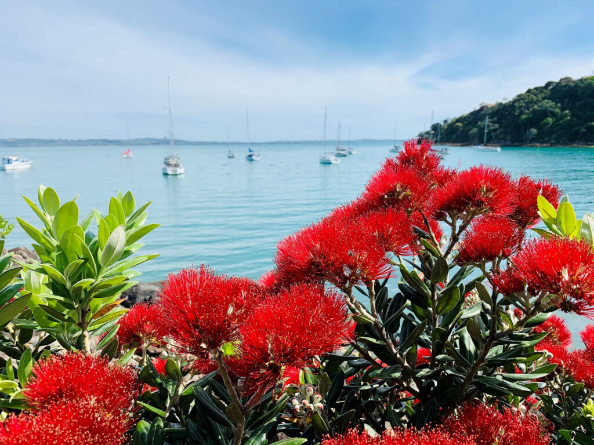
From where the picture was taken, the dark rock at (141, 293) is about 3946 millimeters away.
